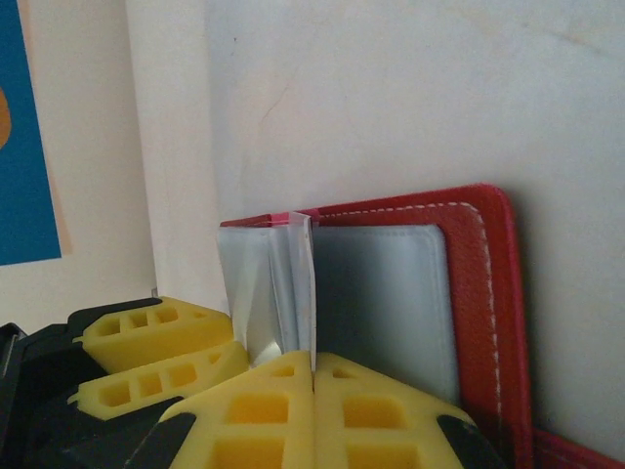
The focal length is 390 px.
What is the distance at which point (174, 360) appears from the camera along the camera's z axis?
0.151 m

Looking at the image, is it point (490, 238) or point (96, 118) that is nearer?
point (490, 238)

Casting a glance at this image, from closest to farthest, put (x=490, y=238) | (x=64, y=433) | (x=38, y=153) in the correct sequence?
(x=490, y=238) → (x=64, y=433) → (x=38, y=153)

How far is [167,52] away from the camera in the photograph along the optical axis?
30.2 cm

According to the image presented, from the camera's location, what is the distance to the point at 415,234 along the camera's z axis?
73mm

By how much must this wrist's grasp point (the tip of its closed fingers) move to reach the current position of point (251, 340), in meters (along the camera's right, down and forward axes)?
(-0.025, 0.009, 0.061)

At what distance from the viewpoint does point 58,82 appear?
0.543m

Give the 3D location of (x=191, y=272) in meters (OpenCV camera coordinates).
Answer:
(-0.099, 0.031, 0.321)

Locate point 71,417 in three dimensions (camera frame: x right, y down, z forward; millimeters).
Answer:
(-79, 60, 125)

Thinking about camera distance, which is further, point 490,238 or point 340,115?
point 340,115

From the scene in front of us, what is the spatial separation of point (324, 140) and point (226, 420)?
0.077 meters

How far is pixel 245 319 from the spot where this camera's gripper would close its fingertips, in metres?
0.069

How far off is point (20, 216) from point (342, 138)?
2.051 ft

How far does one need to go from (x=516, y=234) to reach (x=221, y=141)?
17.0cm

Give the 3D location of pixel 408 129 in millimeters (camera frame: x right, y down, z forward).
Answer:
(21, -22, 81)

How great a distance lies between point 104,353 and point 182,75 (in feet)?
0.635

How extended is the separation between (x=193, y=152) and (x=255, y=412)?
0.220 m

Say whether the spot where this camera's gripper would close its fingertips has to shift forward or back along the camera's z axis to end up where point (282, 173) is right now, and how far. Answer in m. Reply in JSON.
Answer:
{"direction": "forward", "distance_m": 0.045}

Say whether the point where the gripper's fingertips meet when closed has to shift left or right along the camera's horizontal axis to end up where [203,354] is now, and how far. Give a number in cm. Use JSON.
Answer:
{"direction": "left", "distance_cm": 4.5}

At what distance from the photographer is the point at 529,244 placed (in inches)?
2.37

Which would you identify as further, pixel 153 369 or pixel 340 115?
pixel 153 369

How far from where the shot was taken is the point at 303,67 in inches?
4.60

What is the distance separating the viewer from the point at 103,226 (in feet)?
1.985

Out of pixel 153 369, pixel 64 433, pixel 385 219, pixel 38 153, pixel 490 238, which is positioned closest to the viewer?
pixel 490 238

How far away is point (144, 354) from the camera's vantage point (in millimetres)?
163

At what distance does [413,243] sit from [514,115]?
2.8 cm

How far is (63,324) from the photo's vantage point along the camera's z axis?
0.163 m
